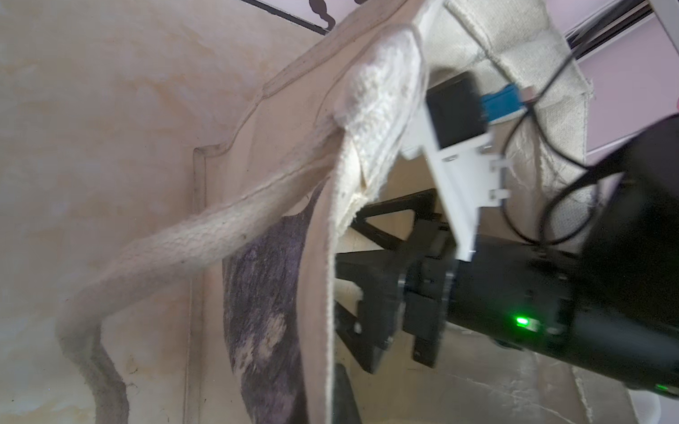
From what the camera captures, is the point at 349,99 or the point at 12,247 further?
the point at 12,247

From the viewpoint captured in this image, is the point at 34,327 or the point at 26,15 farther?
the point at 26,15

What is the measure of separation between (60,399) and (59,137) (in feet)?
0.696

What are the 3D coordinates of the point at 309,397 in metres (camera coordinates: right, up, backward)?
(-0.007, -0.040, -0.069)

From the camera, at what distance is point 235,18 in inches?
17.30

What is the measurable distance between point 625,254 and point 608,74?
2.702 ft

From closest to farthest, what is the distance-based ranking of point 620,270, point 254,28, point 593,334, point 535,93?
1. point 620,270
2. point 593,334
3. point 535,93
4. point 254,28

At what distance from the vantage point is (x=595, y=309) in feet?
0.512

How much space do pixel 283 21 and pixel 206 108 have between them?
231 mm

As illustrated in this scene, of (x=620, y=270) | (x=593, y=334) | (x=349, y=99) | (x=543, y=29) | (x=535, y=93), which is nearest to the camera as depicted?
(x=349, y=99)

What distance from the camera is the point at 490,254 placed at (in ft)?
0.612

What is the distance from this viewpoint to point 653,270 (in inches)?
4.86

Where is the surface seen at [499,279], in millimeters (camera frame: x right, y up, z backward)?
(90, -36, -177)

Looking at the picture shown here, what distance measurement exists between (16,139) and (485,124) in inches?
14.58

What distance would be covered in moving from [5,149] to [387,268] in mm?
331

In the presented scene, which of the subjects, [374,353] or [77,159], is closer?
[374,353]

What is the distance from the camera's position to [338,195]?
7.8cm

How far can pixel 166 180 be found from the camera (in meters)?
0.310

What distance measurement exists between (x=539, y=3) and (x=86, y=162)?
14.42 inches

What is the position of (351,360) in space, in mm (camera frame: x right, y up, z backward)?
(10, -125, -271)

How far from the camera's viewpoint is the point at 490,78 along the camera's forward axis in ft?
0.621

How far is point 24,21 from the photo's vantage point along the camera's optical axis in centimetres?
27.9

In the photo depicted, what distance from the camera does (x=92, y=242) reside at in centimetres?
25.6
